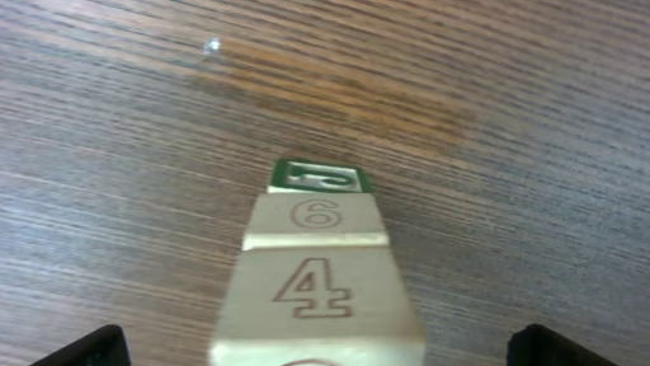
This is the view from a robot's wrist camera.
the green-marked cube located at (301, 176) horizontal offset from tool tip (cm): left: 0.7
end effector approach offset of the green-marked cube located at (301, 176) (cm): 4.5
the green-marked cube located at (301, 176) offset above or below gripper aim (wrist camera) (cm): up: 2.4
